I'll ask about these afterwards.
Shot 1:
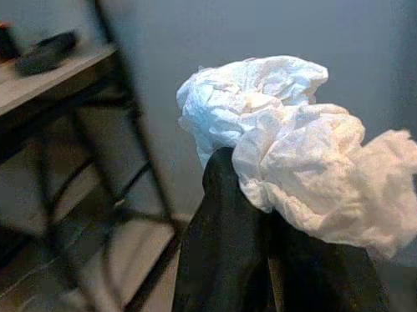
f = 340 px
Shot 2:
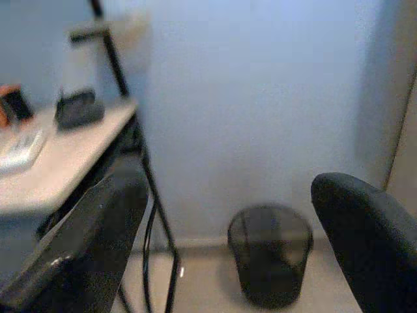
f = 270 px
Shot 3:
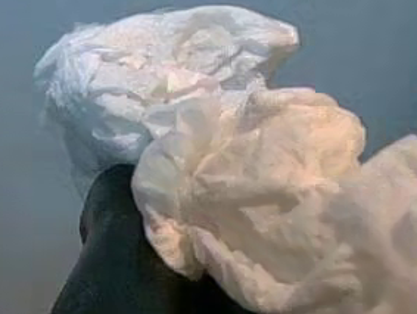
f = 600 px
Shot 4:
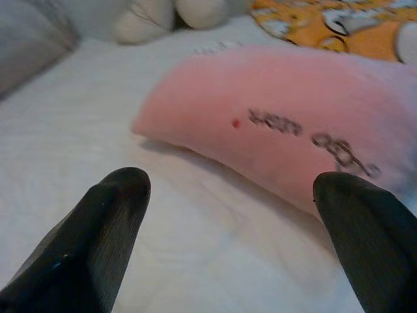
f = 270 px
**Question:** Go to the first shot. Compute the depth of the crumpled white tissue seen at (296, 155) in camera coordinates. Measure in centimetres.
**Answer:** approx. 6.3 cm

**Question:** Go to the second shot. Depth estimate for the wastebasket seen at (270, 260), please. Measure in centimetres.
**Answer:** approx. 92.2 cm

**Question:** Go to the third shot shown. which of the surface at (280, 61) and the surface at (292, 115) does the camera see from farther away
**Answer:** the surface at (280, 61)

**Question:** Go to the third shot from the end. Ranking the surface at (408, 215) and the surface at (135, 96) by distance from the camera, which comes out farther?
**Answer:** the surface at (135, 96)

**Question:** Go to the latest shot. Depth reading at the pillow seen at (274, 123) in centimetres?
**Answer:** approx. 25.7 cm

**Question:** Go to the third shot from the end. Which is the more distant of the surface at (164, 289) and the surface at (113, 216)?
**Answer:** the surface at (164, 289)

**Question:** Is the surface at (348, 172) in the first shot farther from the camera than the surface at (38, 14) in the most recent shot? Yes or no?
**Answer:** no

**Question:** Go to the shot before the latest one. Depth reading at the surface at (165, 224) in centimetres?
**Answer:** approx. 7.0 cm

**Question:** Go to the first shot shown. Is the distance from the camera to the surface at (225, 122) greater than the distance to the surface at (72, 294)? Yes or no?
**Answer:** no

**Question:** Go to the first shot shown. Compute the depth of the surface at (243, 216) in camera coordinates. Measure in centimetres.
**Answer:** approx. 6.3 cm

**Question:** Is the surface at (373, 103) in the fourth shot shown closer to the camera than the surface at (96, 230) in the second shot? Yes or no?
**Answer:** no

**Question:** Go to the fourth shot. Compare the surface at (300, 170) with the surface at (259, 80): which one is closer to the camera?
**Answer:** the surface at (300, 170)

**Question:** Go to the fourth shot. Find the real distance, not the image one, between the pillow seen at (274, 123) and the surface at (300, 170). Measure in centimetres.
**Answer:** approx. 5.1 cm

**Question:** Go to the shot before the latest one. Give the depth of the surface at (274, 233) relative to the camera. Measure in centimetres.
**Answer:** approx. 6.5 cm

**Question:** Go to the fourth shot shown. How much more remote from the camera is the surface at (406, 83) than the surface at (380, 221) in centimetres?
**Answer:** approx. 18.7 cm

